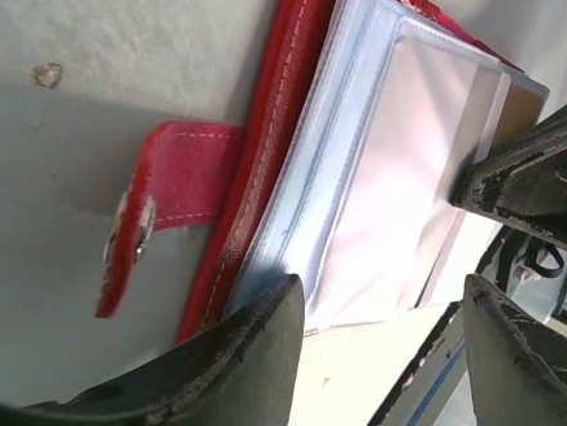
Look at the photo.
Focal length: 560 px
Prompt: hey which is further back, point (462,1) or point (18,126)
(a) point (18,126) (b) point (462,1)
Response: b

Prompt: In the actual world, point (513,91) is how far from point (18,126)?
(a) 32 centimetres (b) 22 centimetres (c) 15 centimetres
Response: c

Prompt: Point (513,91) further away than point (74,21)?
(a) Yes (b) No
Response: a

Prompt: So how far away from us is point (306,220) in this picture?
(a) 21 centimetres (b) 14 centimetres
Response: b

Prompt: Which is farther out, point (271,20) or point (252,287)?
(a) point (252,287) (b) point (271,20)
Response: a

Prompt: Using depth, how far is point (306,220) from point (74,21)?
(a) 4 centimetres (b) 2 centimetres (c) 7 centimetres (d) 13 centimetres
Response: c

